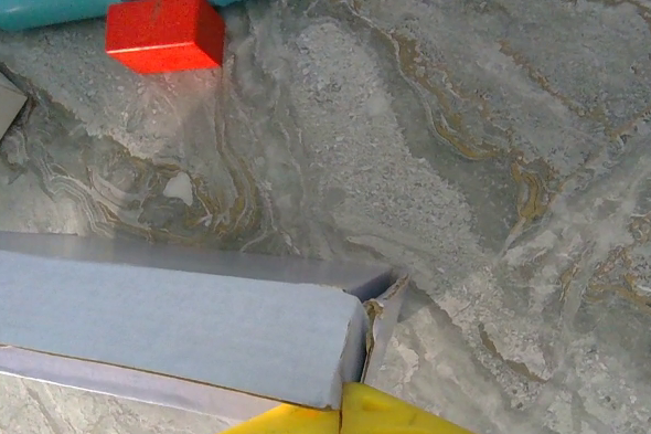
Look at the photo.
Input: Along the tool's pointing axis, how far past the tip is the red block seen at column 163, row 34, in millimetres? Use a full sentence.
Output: In the gripper's forward direction, the gap from the tips to the red block seen at column 163, row 34 measures 195 millimetres.
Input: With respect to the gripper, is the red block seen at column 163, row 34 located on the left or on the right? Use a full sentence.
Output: To reach the red block seen at column 163, row 34, the hand has to go left.
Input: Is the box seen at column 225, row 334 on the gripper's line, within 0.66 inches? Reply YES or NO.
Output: NO
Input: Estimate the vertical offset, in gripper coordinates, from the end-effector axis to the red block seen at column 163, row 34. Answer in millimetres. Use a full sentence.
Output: The gripper's vertical error to the red block seen at column 163, row 34, expressed in its own frame, is 77 millimetres up.
